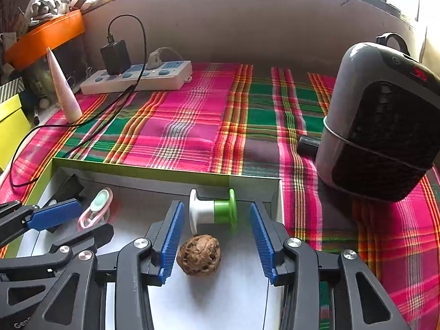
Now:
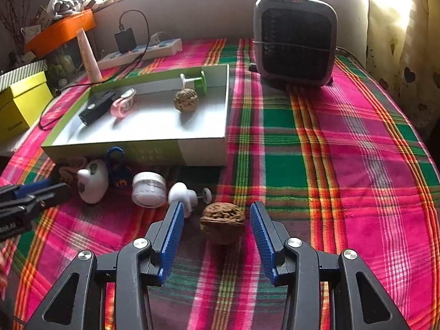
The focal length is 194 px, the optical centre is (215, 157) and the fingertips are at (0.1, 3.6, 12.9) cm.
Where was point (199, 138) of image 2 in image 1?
out of view
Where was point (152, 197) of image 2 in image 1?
out of view
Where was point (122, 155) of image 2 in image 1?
out of view
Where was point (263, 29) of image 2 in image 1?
[356, 115]
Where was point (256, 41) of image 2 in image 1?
[334, 134]
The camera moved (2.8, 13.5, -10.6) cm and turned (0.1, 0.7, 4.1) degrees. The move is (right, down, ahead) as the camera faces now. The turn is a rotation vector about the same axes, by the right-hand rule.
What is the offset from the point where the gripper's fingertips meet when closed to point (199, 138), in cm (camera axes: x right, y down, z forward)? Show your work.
Same point in image 1: out of view, so can't triangulate
Estimated depth ≈ 14.7 cm
Right of the camera = (x - centre x) · depth / focal length = (199 - 215) · 14.7 / 194 = -1.2 cm
Down from the camera = (y - centre y) · depth / focal length = (138 - 157) · 14.7 / 194 = -1.4 cm
From the fingertips = (right, down, depth) - fingertips = (-1.2, -1.4, 14.7) - (0.1, 3.6, 12.9) = (-1.3, -5.0, 1.8) cm
Would the fingertips close on that exact spot? no
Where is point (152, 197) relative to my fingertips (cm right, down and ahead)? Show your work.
Same point in image 1: out of view, so can't triangulate
Estimated depth ≈ 13.6 cm
Right of the camera ≈ -4.7 cm
Down from the camera ≈ 2.9 cm
From the fingertips = (right, down, depth) - fingertips = (-4.7, 2.9, 13.6) - (0.1, 3.6, 12.9) = (-4.8, -0.7, 0.7) cm
Would the fingertips close on that exact spot? maybe
